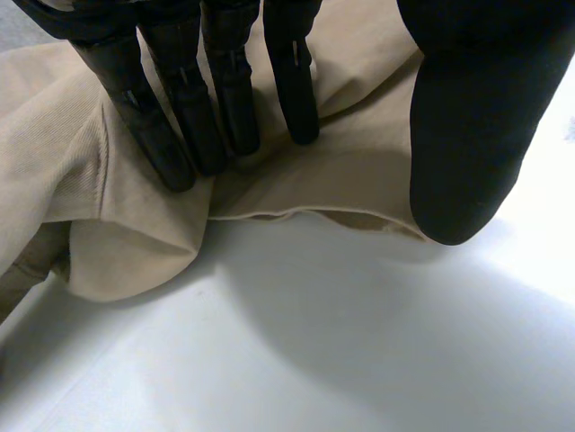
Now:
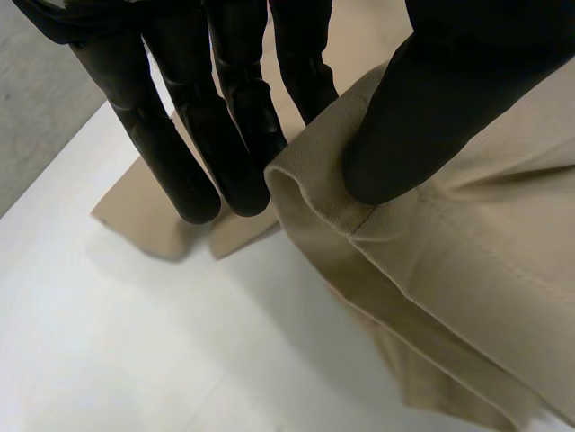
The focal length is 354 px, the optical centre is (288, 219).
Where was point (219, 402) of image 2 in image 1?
out of view
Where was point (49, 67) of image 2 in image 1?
out of view
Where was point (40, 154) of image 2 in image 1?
out of view
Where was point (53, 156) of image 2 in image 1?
out of view
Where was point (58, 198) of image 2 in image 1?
out of view
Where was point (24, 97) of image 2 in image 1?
out of view
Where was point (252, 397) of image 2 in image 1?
out of view
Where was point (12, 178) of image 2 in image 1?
out of view
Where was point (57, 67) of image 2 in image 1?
out of view
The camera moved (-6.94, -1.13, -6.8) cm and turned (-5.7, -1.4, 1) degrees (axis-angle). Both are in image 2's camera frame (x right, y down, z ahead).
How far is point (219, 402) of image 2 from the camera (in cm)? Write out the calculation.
Match in image 1: out of view, so can't triangulate
Estimated depth ≈ 21.0 cm
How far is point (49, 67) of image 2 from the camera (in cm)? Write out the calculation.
Match in image 1: out of view, so can't triangulate
Estimated depth ≈ 54.1 cm
